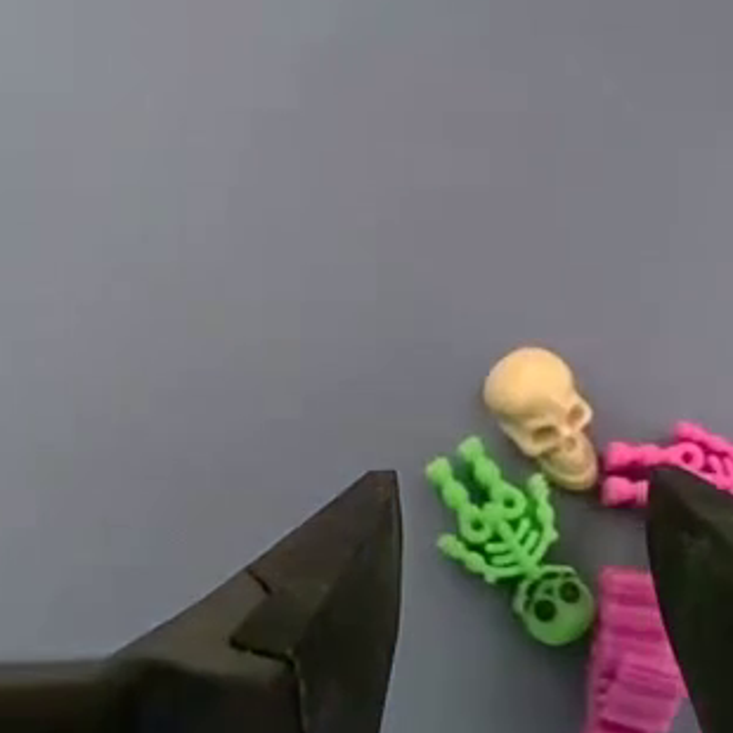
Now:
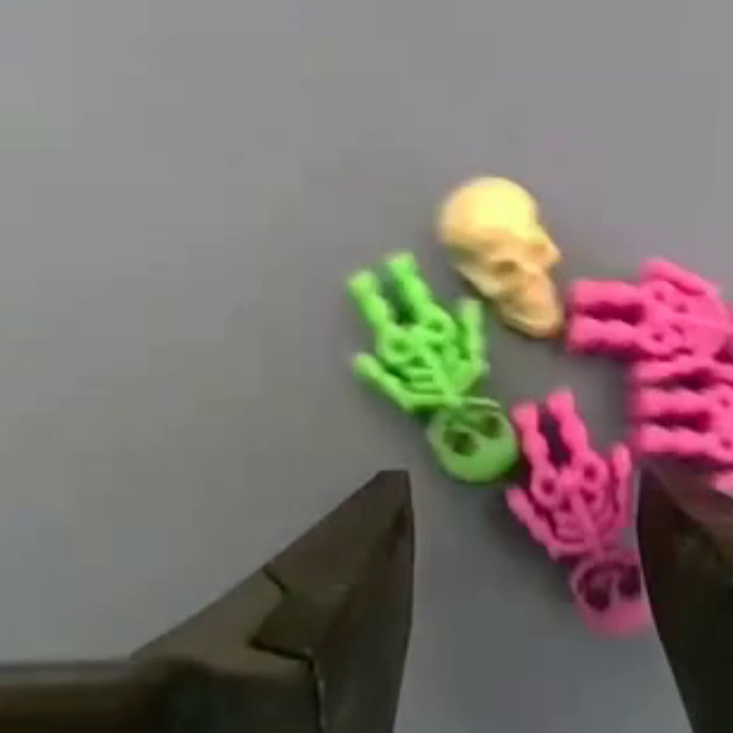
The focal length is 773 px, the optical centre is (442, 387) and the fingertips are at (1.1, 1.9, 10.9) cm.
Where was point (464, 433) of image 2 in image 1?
[545, 601]
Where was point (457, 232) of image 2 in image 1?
[504, 401]
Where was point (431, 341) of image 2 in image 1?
[507, 517]
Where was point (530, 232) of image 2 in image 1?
[568, 399]
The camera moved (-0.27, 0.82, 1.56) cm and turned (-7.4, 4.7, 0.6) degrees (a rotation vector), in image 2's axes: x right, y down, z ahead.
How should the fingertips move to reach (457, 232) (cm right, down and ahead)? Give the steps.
Same point in image 1: (504, 401)
Lens distortion: small
Without the rotation = (504, 401) rotated by (7.4, -4.7, -0.6) degrees = (440, 301)
Parallax in y = 301 - 232 = 69 px
Pixels from centre = 301 - 387 = -86 px
Depth = (focal length * move down - pixels from centre * move ahead) / parallax = (773 * 0.82 - (-86) * 1.56) / 69 = (633.86 - (-134.16)) / 69 = 768.02 / 69 = 11.1 cm
Right of the camera = (x - centre x) * depth / focal length = (457 - 442) * 11.1 / 773 = 0.2 cm
Down from the camera = (y - centre y) * depth / focal length = (232 - 387) * 11.1 / 773 = -2.2 cm
Offset = (right, down, depth) - fingertips = (0.2, -2.2, 11.1) - (1.1, 1.9, 10.9) = (-0.9, -4.1, 0.2) cm
If I closed now, would that point be between the fingertips? no
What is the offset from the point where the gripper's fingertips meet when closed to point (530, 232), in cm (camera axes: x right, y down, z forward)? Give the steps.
Same point in image 1: (568, 399)
Lens distortion: small
Without the rotation = (568, 399) rotated by (7.4, -4.7, -0.6) degrees = (504, 298)
Parallax in y = 298 - 232 = 66 px
Pixels from centre = 298 - 387 = -89 px
Depth = (focal length * move down - pixels from centre * move ahead) / parallax = (773 * 0.82 - (-89) * 1.56) / 66 = (633.86 - (-138.84)) / 66 = 772.7 / 66 = 11.7 cm
Right of the camera = (x - centre x) * depth / focal length = (530 - 442) * 11.7 / 773 = 1.3 cm
Down from the camera = (y - centre y) * depth / focal length = (232 - 387) * 11.7 / 773 = -2.3 cm
Offset = (right, down, depth) - fingertips = (1.3, -2.3, 11.7) - (1.1, 1.9, 10.9) = (0.2, -4.2, 0.8) cm
If I closed now, would that point be between the fingertips? no
